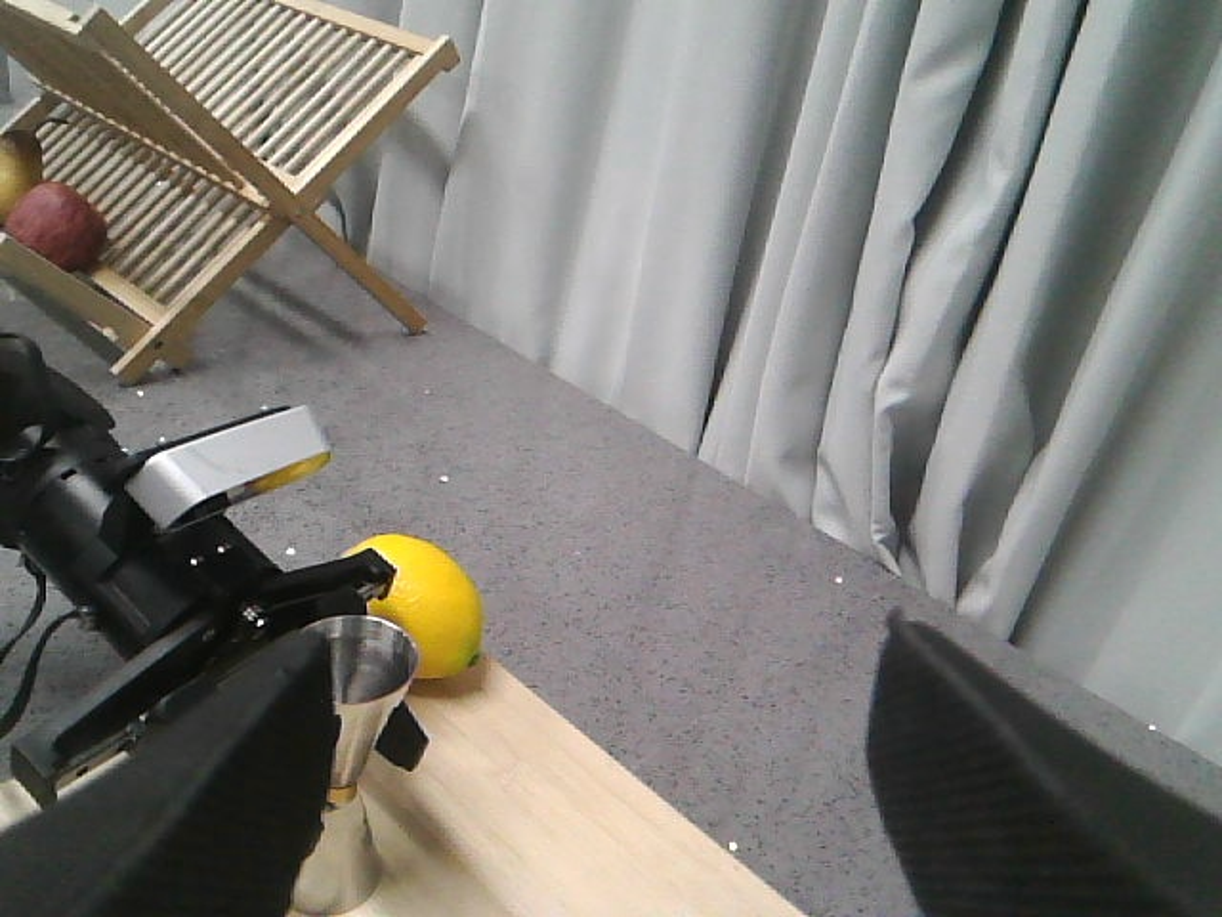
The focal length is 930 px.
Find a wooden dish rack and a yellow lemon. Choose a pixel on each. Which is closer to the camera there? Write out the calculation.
Wooden dish rack: at (209, 136), depth ~ 68.3 cm
Yellow lemon: at (430, 600), depth ~ 45.8 cm
Compare the depths: 45.8 < 68.3
Closer to the camera: yellow lemon
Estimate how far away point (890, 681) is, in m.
0.109
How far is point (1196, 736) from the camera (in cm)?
59.2
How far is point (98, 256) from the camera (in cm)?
83.6
